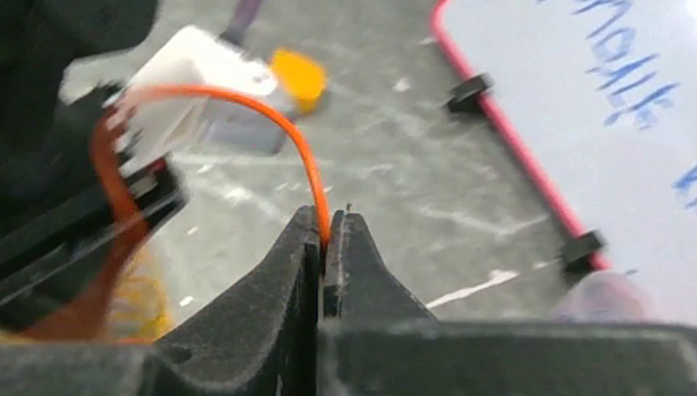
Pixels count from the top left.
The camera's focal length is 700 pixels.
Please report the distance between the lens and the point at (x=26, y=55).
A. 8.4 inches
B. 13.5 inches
A.
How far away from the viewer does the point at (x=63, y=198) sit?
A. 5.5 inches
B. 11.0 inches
B.
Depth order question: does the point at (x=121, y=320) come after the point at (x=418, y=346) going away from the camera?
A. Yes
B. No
A.
